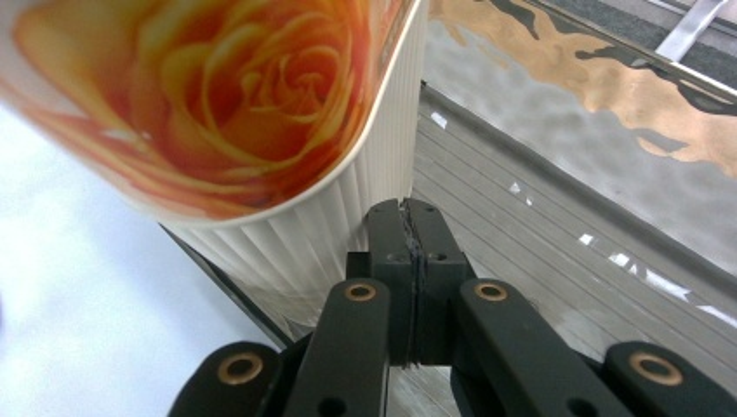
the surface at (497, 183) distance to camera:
19.6 cm
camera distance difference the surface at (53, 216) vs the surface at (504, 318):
13.3 cm
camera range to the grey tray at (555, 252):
17.9 cm
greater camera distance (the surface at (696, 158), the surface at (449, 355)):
The surface at (696, 158)
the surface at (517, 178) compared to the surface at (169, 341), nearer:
The surface at (169, 341)
